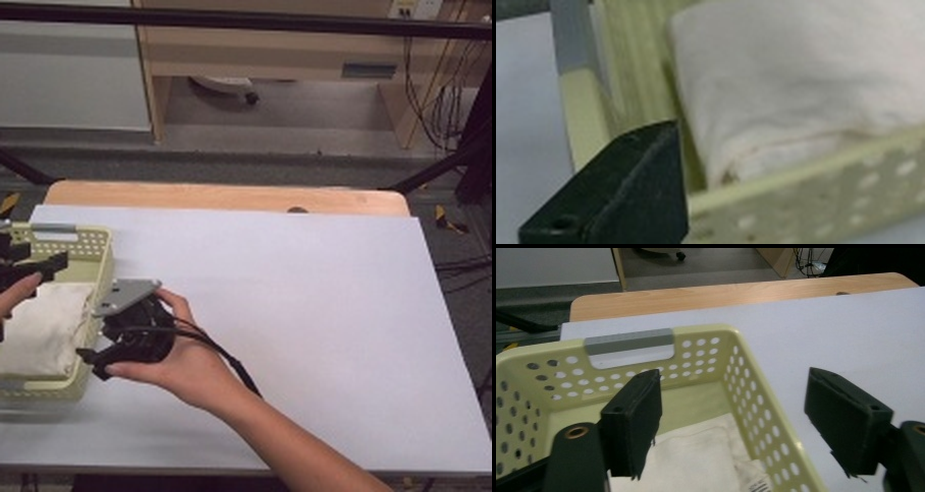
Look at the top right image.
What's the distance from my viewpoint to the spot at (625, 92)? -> 0.255m.
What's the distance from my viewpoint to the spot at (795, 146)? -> 0.225m.
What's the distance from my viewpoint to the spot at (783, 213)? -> 0.183m.
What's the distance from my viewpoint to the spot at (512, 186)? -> 0.271m.
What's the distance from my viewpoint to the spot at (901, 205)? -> 0.209m.
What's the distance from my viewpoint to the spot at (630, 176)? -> 0.081m.
